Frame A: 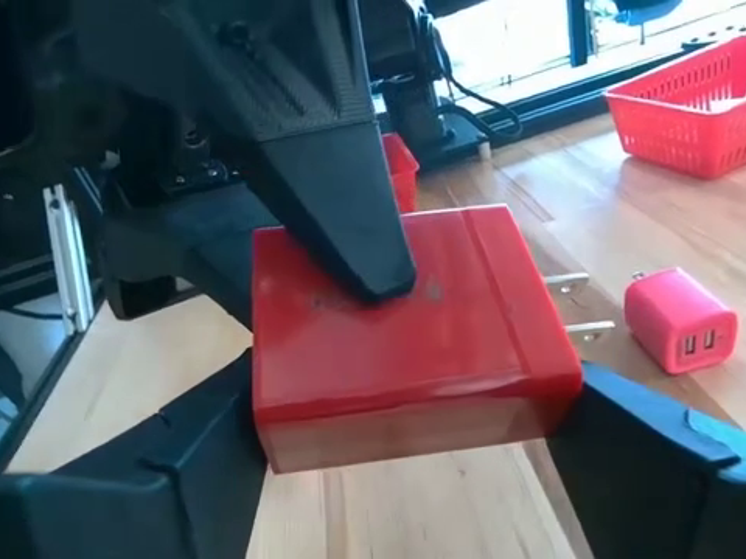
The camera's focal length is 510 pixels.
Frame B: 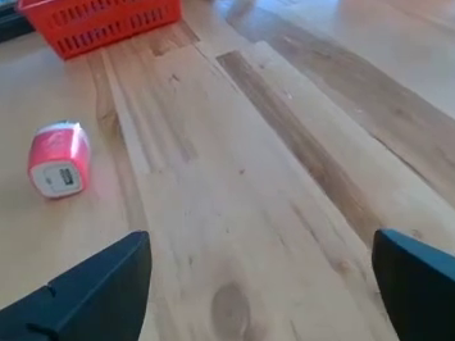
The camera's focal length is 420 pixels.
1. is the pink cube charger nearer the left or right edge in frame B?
left
